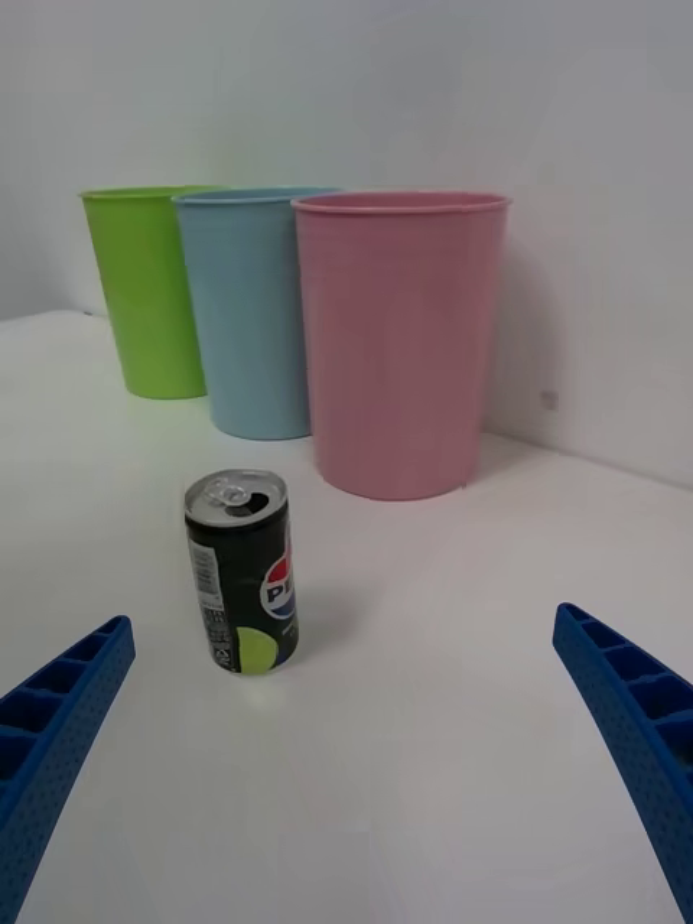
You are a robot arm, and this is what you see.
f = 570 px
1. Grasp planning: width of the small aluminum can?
5.1 centimeters
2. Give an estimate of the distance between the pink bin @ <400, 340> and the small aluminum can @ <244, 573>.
20.9 centimeters
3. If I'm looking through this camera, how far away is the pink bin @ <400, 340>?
40.5 centimeters
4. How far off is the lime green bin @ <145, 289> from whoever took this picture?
61.0 centimeters
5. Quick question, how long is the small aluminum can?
11.4 centimeters
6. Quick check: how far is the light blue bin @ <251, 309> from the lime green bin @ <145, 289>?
17.4 centimeters
